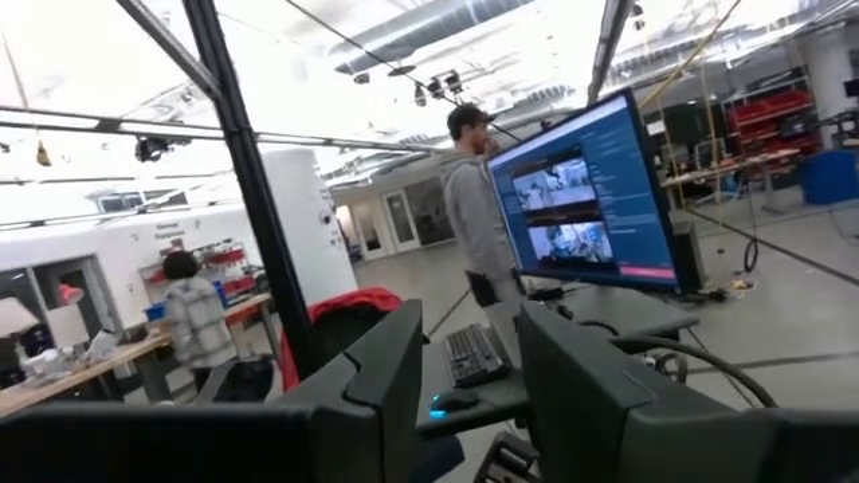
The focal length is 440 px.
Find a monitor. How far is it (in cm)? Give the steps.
Location: (583, 201)
Edges: (559, 123), (606, 283)
Span in the image = √((606 − 559)² + (283 − 123)²) = 167 px
Actual span ≈ 41.5 cm
Distance from the camera = focal length × actual span / span in the image = 440 × 41.5 / 167 = 109.3 cm
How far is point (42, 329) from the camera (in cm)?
270.5
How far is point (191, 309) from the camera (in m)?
3.284
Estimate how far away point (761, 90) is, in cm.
511.5
